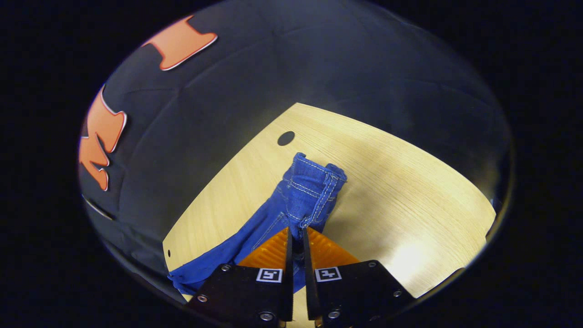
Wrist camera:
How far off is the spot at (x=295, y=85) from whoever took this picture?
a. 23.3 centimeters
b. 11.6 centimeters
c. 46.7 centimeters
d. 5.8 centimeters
c.

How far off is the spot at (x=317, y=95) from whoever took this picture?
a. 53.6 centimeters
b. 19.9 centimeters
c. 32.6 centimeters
a.

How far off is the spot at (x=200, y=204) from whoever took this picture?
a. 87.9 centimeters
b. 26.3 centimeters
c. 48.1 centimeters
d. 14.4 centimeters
c.

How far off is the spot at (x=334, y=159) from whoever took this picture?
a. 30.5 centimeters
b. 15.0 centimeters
a.

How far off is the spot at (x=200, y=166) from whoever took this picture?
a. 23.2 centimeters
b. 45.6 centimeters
b.

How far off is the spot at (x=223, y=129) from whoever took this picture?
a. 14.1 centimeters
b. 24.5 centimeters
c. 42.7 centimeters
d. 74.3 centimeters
c.

